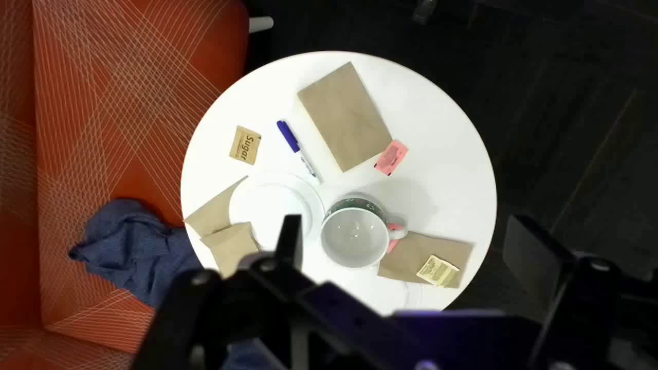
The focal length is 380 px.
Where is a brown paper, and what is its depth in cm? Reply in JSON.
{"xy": [208, 220], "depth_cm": 75.0}
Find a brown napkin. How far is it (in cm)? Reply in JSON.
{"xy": [336, 102], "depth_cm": 64.9}
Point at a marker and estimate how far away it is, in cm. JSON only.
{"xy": [281, 125], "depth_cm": 66.7}
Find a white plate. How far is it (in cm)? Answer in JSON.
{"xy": [273, 194], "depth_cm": 71.6}
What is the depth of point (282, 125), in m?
0.667
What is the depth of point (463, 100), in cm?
137.3
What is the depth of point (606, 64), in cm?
128.5
